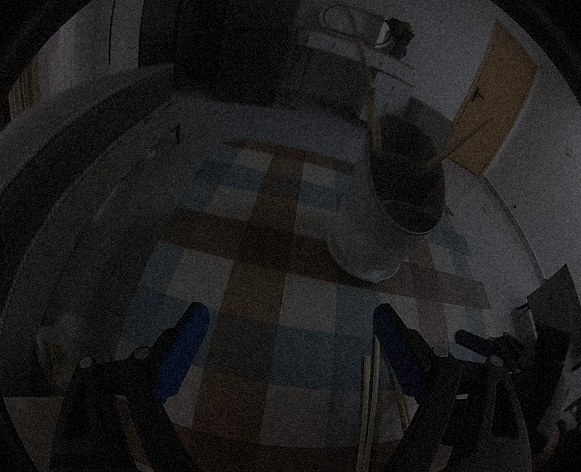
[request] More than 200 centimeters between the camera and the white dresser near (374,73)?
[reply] no
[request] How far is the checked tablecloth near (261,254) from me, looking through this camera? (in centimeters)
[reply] approx. 27.2 centimeters
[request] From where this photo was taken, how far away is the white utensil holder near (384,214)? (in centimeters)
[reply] approx. 19.1 centimeters
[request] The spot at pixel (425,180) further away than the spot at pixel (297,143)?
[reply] no
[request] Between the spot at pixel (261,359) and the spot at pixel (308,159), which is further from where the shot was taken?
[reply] the spot at pixel (308,159)
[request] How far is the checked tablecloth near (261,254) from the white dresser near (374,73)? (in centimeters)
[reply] approx. 181.9 centimeters
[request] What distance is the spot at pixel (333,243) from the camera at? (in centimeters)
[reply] approx. 27.3 centimeters
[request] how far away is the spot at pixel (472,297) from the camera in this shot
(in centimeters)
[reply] approx. 30.9 centimeters
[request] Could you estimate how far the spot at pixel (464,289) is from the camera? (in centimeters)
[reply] approx. 31.6 centimeters
